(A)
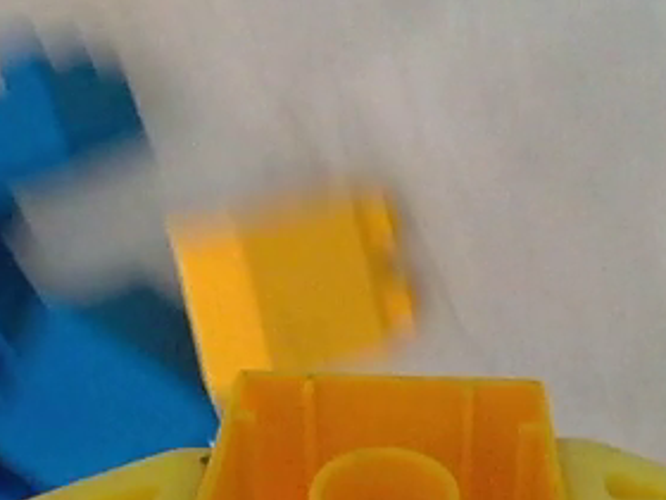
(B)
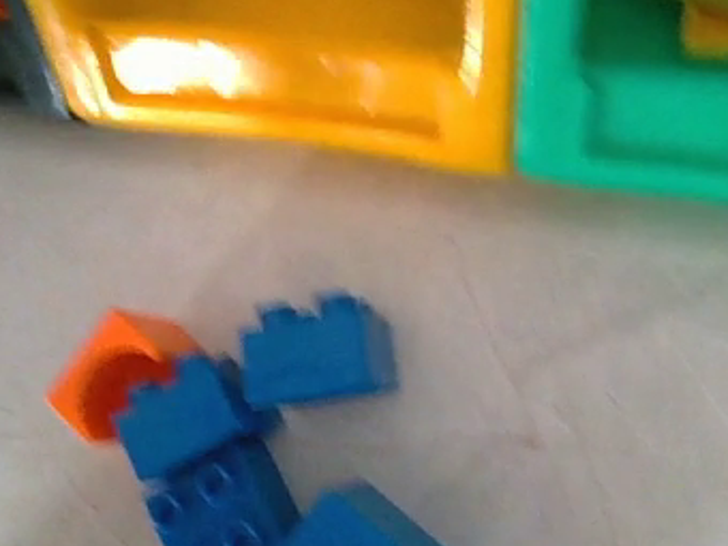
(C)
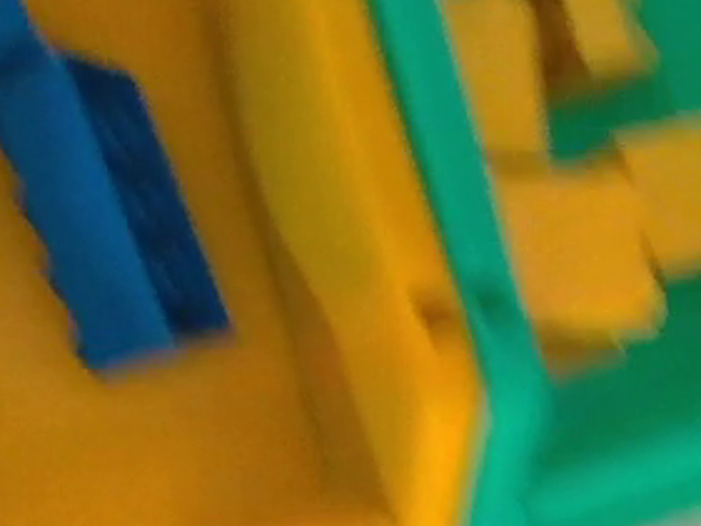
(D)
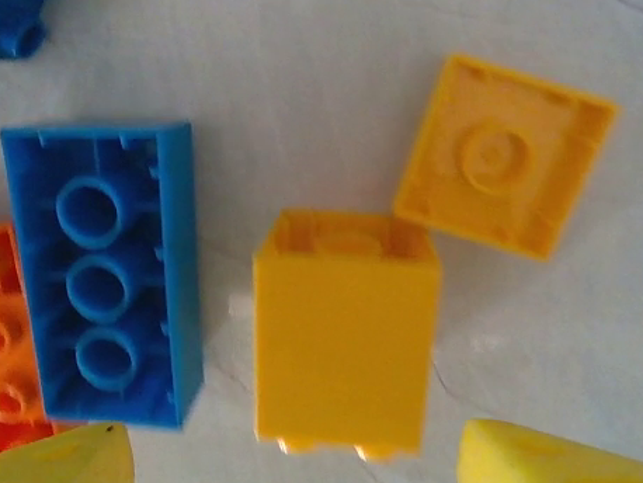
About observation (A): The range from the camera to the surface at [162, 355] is 6.9 inches.
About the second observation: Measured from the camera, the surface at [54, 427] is 10.1 inches away.
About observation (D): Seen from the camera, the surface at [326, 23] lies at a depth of 4.4 inches.
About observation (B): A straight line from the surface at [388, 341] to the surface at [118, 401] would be 2.9 inches long.
